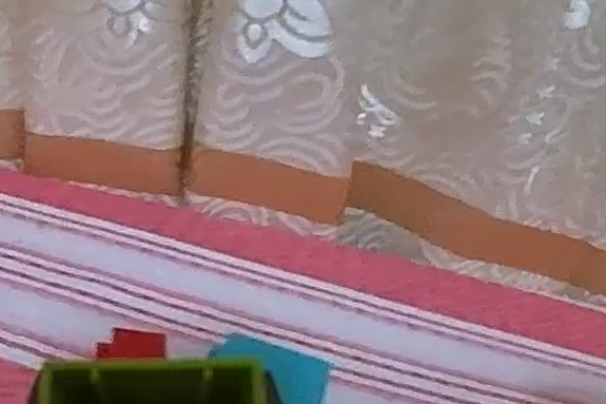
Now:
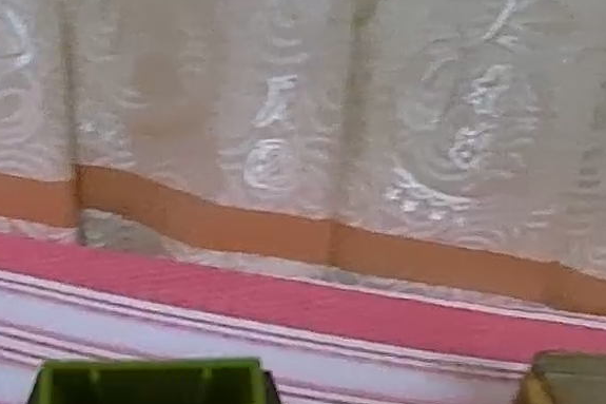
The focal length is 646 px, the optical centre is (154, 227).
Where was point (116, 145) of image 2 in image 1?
[384, 141]
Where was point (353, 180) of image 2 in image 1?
[603, 203]
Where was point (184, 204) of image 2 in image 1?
[454, 211]
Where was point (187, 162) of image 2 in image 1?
[465, 170]
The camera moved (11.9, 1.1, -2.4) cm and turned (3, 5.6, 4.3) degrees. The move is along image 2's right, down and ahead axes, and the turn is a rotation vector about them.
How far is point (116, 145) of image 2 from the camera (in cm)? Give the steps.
Match in image 1: (384, 141)
Lens distortion: too large to triangulate
Estimated depth: about 38.5 cm
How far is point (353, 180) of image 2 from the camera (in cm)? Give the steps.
Match in image 1: (603, 203)
Lens distortion: too large to triangulate
Estimated depth: about 36.6 cm
